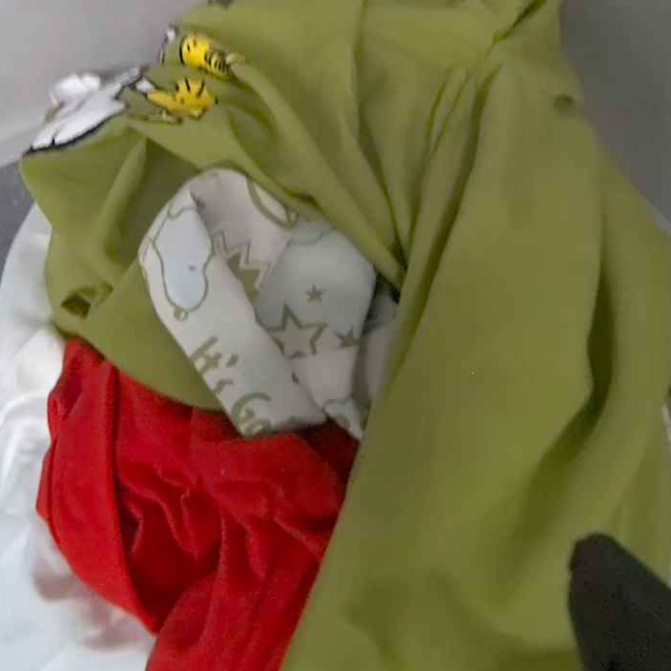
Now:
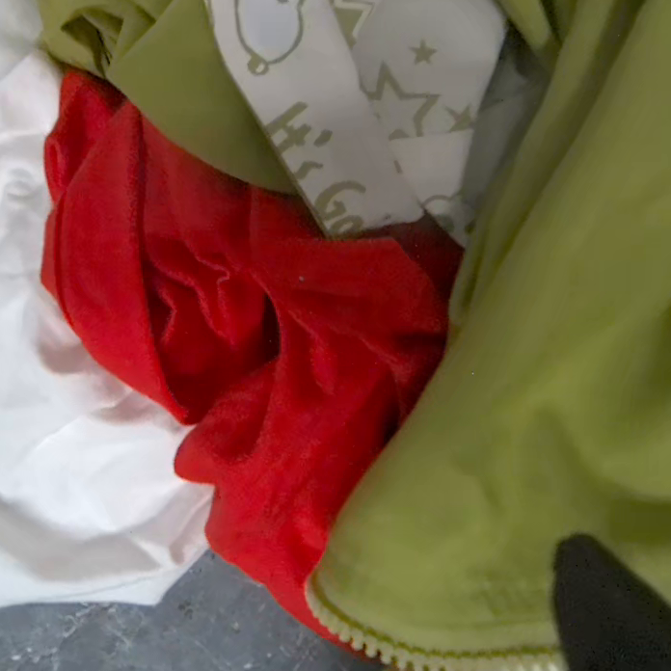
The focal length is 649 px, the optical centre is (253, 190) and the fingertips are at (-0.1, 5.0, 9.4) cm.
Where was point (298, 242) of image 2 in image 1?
[220, 444]
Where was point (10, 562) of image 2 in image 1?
out of view
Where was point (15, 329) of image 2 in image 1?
[17, 566]
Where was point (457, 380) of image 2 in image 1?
[346, 542]
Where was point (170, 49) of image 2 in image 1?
[122, 310]
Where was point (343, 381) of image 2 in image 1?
[275, 567]
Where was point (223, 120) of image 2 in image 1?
[163, 356]
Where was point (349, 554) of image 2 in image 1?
out of view
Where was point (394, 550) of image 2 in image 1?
out of view
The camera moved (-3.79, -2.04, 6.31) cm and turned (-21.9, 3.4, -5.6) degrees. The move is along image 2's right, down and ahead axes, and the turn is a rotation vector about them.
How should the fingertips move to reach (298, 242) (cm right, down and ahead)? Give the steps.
In image 1: (220, 444)
Lens distortion: small
Corrected for the turn = (220, 444) rotated by (21.9, -3.4, 5.6) degrees = (173, 179)
Parallax in x = 173 - 298 = -125 px
Pixels from centre = 173 - 253 = -80 px
Depth = (focal length * move right - pixels from centre * move ahead) / parallax = (649 * (-3.79) - (-80) * 6.31) / (-125) = (-2459.71 - (-504.8)) / (-125) = -1954.91 / (-125) = 15.6 cm
Right of the camera = (x - centre x) * depth / focal length = (298 - 253) * 15.6 / 649 = 1.1 cm
Down from the camera = (y - centre y) * depth / focal length = (242 - 190) * 15.6 / 649 = 1.2 cm
Offset = (right, down, depth) - fingertips = (1.1, 1.2, 15.6) - (-0.1, 5.0, 9.4) = (1.2, -3.8, 6.2) cm
Between the fingers? no
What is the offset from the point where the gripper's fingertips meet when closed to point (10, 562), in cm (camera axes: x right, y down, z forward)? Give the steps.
In image 1: out of view, so can't triangulate
Depth by eye: about 22.3 cm
Right of the camera: about -8.3 cm
Down from the camera: about 12.0 cm
Offset = (right, down, depth) - fingertips = (-8.3, 12.0, 22.3) - (-0.1, 5.0, 9.4) = (-8.2, 7.0, 12.9) cm
Between the fingers? no
